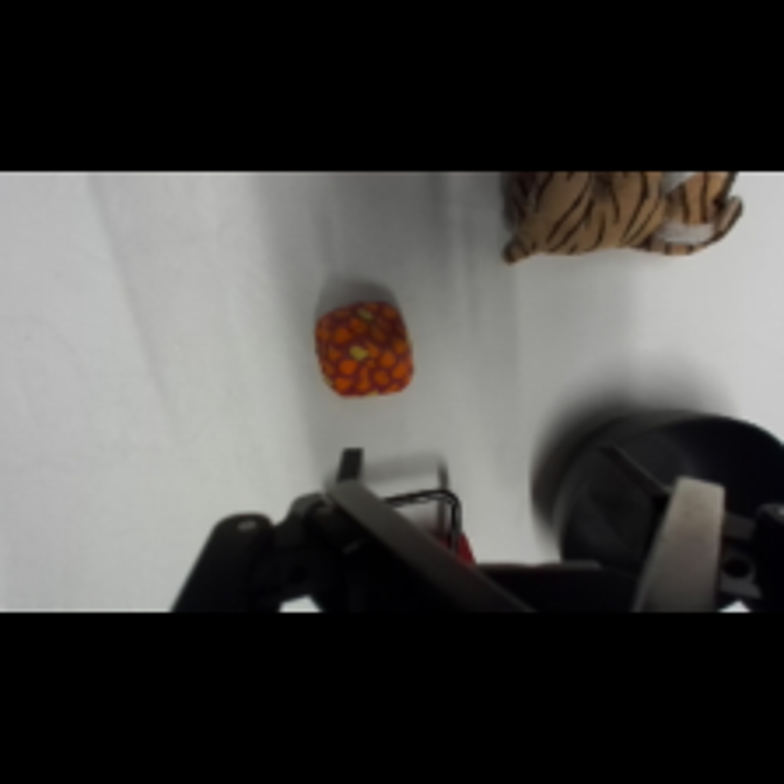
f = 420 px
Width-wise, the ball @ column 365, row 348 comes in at 6 centimeters.
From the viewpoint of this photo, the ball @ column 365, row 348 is 26 centimeters away.
